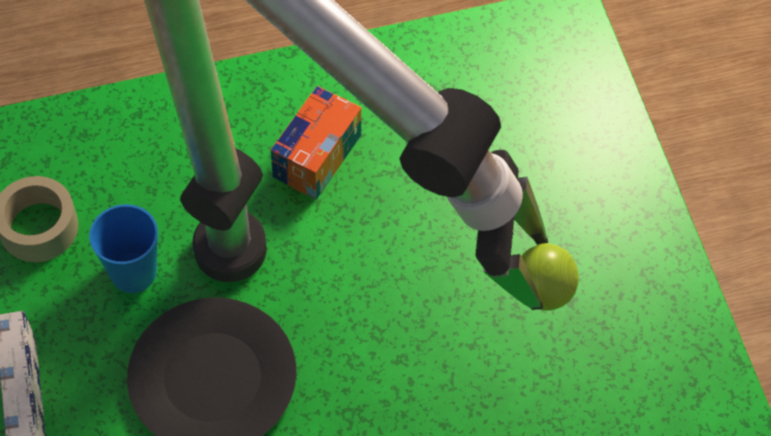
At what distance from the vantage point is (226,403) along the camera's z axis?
6.696 ft

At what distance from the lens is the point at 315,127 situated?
2.165 meters

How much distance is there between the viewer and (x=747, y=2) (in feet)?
10.632

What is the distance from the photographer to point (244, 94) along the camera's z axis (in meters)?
2.275

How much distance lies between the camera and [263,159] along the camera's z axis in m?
2.224

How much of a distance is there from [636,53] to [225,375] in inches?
55.73

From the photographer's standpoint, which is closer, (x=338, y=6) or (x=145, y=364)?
(x=338, y=6)

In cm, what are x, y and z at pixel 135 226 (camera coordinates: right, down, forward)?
(-32.4, 1.1, 209.5)

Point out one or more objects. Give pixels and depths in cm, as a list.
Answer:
- cup [125, 243]: 212.5 cm
- box [316, 142]: 215.4 cm

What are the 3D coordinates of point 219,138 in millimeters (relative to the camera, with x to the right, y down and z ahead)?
(-192, -92, 1877)

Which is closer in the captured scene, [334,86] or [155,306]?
[155,306]

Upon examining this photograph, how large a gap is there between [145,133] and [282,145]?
21.7cm

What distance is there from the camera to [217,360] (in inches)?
81.50

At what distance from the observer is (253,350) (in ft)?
6.816

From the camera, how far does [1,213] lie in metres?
2.120

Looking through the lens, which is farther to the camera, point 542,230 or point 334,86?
point 334,86

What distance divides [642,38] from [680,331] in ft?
3.948

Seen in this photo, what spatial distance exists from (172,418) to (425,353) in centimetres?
33.3
